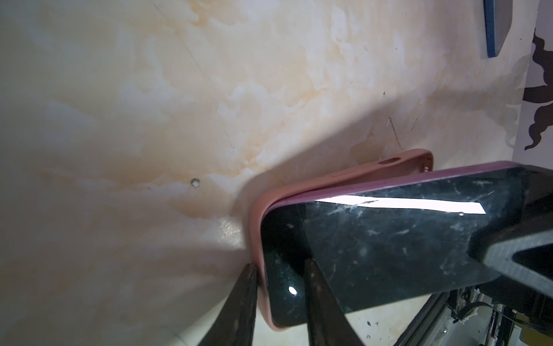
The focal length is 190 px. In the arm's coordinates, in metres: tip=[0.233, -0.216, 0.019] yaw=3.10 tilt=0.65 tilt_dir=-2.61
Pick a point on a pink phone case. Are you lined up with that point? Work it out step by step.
Pink phone case: pixel (396, 166)
Going straight down, the gripper lands at: (278, 276)
Error right in the image ~ 0.083 m
Error up in the image ~ 0.045 m
Image right, in the arm's axes = (cos(yaw), sin(yaw)) = (cos(3.10), sin(3.10)) = (-0.999, 0.042)
Image up, in the arm's axes = (-sin(yaw), cos(yaw)) = (-0.042, -0.999)
Move = error right * image right + error up * image up = 0.083 * (-0.999, 0.042) + 0.045 * (-0.042, -0.999) = (-0.085, -0.041) m
New position = tip + move = (0.233, -0.216) + (-0.085, -0.041) = (0.148, -0.257) m
Length of the move = sqrt((-0.085)**2 + (-0.041)**2) = 0.094 m
Lined up (within 0.02 m)? 0.094 >= 0.02, so no
